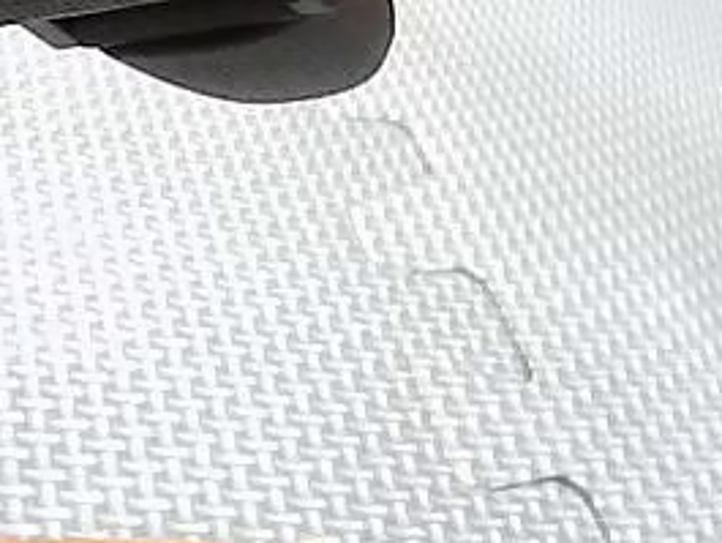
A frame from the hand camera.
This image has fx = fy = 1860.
1. What's the range from the camera to the spot at column 508, row 75 (millimetres)?
382
2. Guess how far the spot at column 194, row 211 is from the lens. (in millimetres)
287
3. what is distance between the spot at column 23, row 69 and the spot at column 459, row 416
(in millimetres)
114
4. I want to know how far the spot at column 14, row 391 is from the camera. (in millimetres)
229
